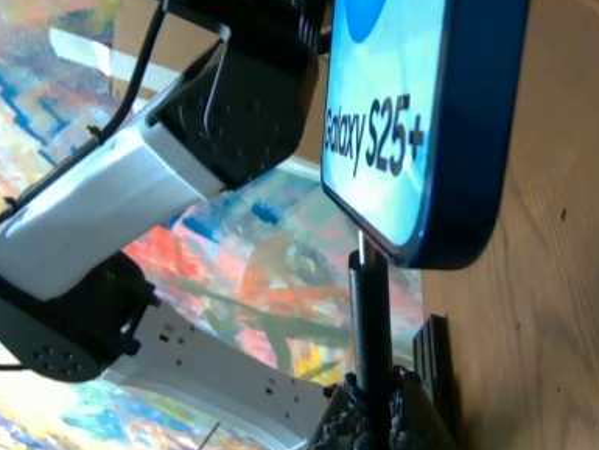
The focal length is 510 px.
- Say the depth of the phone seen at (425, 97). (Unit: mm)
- 46 mm
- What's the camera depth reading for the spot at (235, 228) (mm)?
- 1101 mm
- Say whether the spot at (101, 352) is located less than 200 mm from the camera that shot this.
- no
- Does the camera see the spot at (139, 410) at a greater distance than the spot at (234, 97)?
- yes
